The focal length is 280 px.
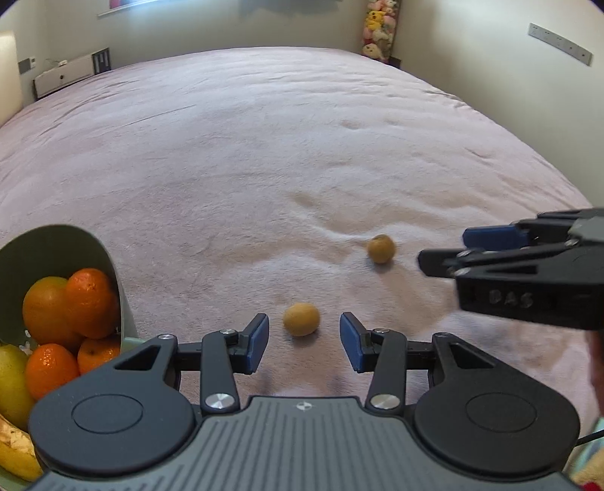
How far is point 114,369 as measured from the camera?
0.064m

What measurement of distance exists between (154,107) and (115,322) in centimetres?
57.1

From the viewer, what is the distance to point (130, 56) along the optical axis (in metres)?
1.367

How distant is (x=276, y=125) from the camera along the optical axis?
44.1 centimetres

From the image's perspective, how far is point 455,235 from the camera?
0.947ft

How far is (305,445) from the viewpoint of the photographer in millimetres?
48

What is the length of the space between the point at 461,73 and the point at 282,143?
1779 millimetres

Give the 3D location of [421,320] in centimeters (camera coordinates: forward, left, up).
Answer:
(21.6, -9.9, -5.6)

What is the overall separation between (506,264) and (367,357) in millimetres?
75

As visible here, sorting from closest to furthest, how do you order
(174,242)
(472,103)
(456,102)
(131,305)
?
(131,305)
(174,242)
(456,102)
(472,103)

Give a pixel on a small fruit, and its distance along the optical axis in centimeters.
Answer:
(302, 319), 19.3 centimeters

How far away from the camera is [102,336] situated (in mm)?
146

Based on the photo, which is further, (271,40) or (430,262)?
(271,40)

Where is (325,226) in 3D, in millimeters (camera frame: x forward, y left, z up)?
(282, -22, 27)

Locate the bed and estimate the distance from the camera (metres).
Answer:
[264, 151], 0.376 metres

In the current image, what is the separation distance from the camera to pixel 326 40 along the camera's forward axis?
181.3 centimetres

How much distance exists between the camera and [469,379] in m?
0.063

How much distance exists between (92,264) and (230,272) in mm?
117

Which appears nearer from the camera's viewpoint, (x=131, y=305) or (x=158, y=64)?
(x=131, y=305)
